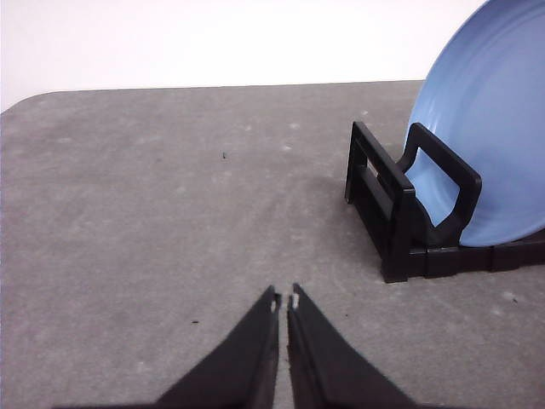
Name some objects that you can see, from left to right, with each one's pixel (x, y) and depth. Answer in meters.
- black dish rack: [401, 231], 0.261 m
- light blue plate: [484, 95], 0.326 m

